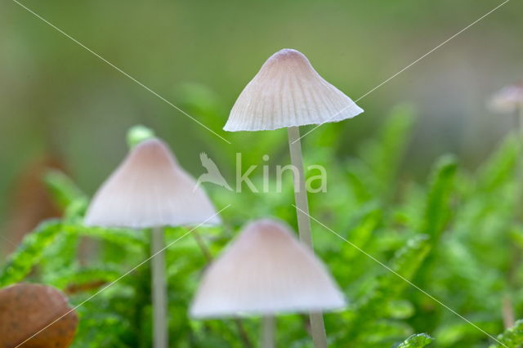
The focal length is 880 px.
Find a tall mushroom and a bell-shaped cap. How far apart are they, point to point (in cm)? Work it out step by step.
Tall mushroom: at (292, 110), depth ≈ 9.6 cm
Bell-shaped cap: at (265, 277), depth ≈ 8.1 cm
Difference across the image ≈ 1.7 cm
Depth difference = 9.6 − 8.1 = 1.5 cm
Straight-line distance = √(difference across the image² + depth difference²) = √(1.7² + 1.5²) = 2.3 cm
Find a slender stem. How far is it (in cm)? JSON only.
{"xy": [299, 185], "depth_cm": 10.3}
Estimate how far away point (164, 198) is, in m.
0.099
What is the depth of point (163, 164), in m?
0.101
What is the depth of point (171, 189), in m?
0.100
